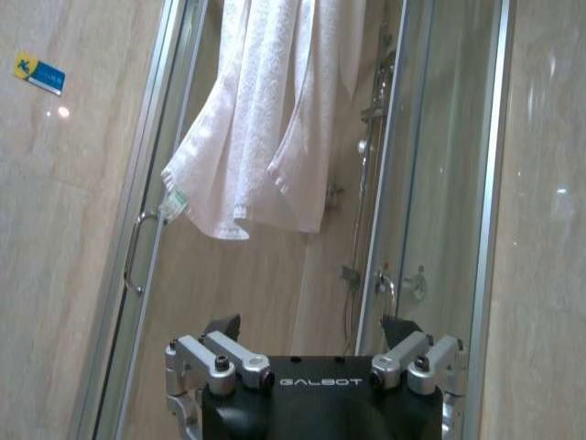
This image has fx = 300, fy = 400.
For this photo, is the hanging towel located at (257, 120) or point (106, 386) closer to the camera?
Answer:
the hanging towel located at (257, 120)
i need the depth for point (77, 418)
In centimetres, please.
Answer:
99 cm
What's the camera depth reading for point (360, 201) in centimetres?
Answer:
127 cm
Where along the depth axis is point (64, 285), counting from the camera in centimetres?
Answer:
99 cm
Can you estimate how far the hanging towel located at (257, 120) is from point (176, 67) in centimetres?
Answer:
44 cm
Are the camera and point (204, 199) separated by more than 40 cm? (Y/N)
Answer:
Y
